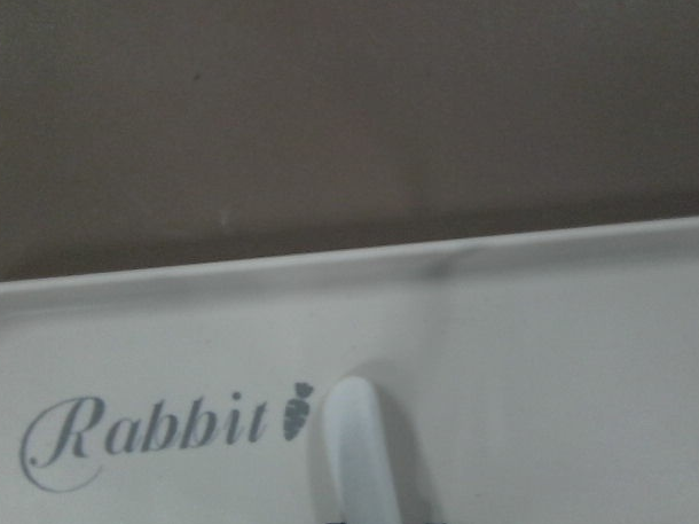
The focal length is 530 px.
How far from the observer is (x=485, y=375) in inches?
6.05

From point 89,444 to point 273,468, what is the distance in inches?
2.13

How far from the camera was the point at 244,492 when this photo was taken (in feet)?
0.506

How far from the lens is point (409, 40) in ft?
0.508

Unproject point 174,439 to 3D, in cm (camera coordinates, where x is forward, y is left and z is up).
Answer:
(15.4, 5.1, -5.2)

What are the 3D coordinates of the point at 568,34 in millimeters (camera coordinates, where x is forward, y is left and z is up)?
(154, -63, 66)

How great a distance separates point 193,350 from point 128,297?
0.94 inches

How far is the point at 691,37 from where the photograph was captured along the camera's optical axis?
6.06 inches

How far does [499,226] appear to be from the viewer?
0.155 metres

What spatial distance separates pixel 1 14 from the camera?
0.156 m

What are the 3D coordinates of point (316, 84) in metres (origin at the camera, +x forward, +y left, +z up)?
(0.155, 0.009, 0.051)

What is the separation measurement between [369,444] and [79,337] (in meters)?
0.090

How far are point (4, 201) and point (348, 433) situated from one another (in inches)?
4.79

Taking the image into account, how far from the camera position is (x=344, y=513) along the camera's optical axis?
15.3 centimetres

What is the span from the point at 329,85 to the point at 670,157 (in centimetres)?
10.1

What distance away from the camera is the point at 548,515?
0.503 feet

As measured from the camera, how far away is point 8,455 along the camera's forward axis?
155mm

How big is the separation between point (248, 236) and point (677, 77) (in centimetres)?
13.3
